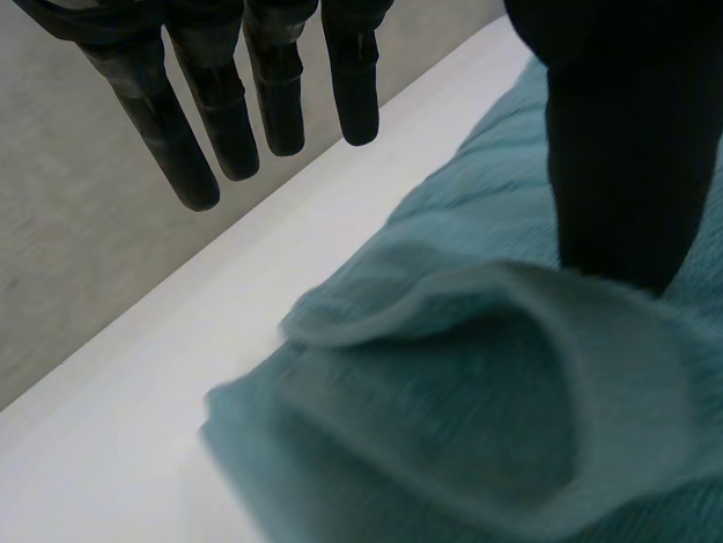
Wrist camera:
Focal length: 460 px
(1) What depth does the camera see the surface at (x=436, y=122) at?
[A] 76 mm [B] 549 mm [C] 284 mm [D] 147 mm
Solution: B
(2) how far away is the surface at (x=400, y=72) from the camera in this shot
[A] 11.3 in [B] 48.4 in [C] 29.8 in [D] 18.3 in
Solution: C
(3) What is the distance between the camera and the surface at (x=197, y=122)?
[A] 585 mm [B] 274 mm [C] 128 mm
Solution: A
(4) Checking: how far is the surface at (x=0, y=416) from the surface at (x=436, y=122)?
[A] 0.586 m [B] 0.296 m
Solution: A
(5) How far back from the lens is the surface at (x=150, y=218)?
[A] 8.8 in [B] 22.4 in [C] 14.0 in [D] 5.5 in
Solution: B
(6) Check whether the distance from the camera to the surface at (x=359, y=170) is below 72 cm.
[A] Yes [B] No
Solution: A
